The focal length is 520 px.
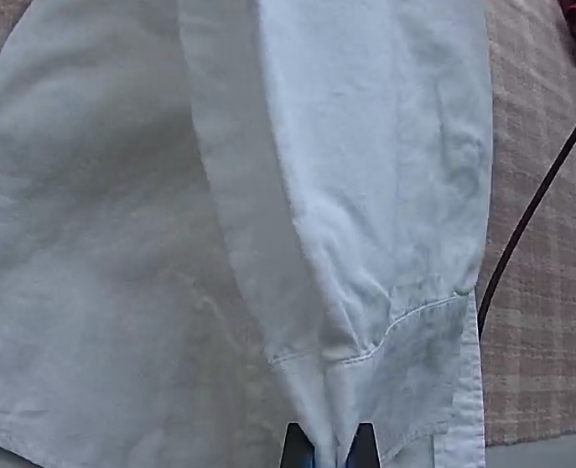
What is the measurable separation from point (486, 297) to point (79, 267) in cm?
20.5

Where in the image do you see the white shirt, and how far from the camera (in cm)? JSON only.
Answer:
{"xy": [138, 205], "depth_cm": 18.6}

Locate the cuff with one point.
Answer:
[411, 370]

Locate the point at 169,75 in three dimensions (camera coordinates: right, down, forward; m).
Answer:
(-0.046, -0.061, 0.189)

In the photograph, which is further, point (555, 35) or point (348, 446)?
point (555, 35)

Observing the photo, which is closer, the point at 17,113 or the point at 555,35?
the point at 17,113

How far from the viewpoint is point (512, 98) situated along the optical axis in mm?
325

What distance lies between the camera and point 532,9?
1.263 feet

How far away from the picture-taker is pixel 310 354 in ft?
0.392

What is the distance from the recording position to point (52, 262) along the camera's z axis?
16.6cm

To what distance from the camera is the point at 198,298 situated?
0.188m

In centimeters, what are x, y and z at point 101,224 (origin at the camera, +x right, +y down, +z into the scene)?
(-6.7, -0.5, 17.8)

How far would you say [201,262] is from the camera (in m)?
0.191

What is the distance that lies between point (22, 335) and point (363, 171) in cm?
12.2

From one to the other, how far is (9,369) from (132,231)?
66 millimetres

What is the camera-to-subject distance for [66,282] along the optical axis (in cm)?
16.7

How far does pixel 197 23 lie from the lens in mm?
145

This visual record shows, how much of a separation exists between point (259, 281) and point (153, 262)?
0.240 feet

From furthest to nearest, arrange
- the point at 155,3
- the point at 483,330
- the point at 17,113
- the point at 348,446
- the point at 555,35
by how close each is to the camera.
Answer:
the point at 555,35 > the point at 483,330 > the point at 155,3 > the point at 17,113 > the point at 348,446
